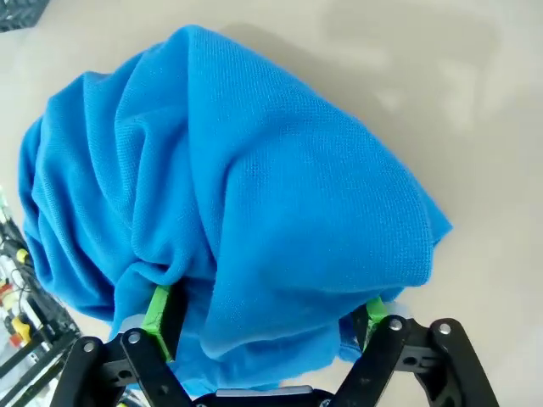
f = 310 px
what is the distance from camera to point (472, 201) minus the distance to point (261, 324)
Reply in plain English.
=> Point (472, 201) is farther by 1 in.
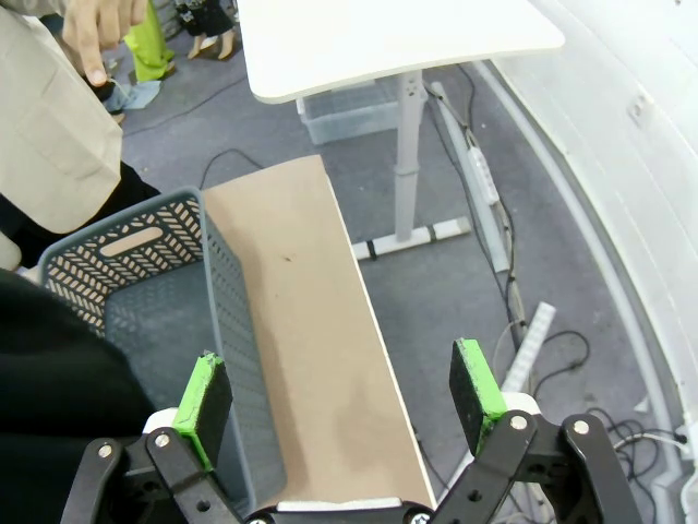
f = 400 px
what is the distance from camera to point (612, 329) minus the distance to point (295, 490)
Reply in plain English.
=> Point (612, 329) is farther by 34 in.
